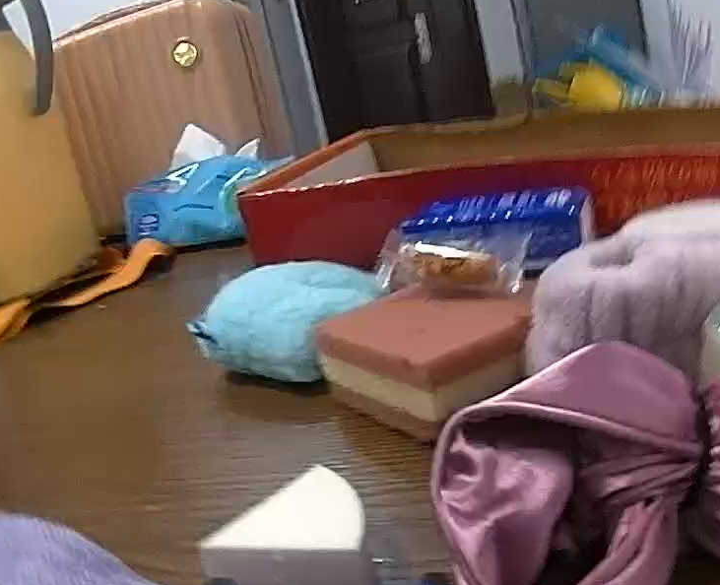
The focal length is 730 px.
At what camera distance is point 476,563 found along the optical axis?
0.13 m

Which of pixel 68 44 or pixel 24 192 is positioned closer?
pixel 24 192

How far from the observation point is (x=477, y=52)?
15.112 ft

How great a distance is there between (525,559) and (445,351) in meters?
0.10

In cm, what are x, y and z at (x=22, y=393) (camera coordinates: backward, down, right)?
(-37.3, 5.1, -18.7)

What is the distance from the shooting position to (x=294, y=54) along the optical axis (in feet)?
15.12

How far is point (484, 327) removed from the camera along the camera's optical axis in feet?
0.79

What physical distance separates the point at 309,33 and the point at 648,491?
4959 millimetres

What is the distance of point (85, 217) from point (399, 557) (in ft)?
1.81

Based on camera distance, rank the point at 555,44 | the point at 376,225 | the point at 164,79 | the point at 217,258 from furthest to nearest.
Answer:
the point at 555,44
the point at 164,79
the point at 217,258
the point at 376,225

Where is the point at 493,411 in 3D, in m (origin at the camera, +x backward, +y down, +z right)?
(-0.146, 0.024, 0.027)

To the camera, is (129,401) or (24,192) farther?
(24,192)

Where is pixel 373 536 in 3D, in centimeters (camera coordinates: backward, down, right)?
(-19.7, 6.8, 0.4)

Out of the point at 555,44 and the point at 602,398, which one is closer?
the point at 602,398

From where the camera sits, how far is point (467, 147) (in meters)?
0.55

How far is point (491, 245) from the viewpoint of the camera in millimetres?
269

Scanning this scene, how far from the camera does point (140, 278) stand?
1.860 feet

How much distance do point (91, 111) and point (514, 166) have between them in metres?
0.53

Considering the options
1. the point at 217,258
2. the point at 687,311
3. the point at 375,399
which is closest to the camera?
the point at 687,311

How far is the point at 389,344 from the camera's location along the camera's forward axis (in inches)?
9.61

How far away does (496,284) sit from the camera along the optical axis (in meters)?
0.26

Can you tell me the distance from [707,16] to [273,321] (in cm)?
211.4

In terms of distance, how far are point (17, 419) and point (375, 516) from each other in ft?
0.73
